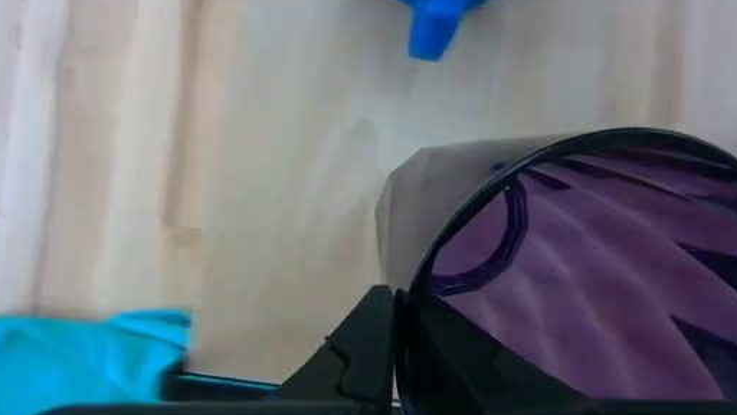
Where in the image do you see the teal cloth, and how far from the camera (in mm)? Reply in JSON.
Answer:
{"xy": [65, 372], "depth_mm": 363}

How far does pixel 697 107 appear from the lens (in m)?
0.331

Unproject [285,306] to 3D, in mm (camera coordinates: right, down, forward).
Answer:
(-45, 54, 251)

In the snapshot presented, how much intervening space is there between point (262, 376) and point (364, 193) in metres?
0.114

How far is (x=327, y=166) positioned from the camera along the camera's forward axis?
262 millimetres

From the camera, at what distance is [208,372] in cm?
24.3

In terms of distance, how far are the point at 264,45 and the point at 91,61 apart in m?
0.232

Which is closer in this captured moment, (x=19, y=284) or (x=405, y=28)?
(x=405, y=28)

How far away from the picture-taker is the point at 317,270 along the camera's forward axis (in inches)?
10.04

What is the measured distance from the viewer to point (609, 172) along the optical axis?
124 mm

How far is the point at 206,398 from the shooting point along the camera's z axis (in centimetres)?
23.6

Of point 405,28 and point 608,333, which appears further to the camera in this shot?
point 405,28

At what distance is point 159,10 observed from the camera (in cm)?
41.2

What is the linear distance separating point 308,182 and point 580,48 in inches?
7.08

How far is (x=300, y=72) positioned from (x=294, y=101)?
17 millimetres

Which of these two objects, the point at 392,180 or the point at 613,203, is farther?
the point at 392,180

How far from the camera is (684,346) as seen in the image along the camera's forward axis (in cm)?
12.5

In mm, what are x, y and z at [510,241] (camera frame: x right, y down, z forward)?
(40, 10, 135)
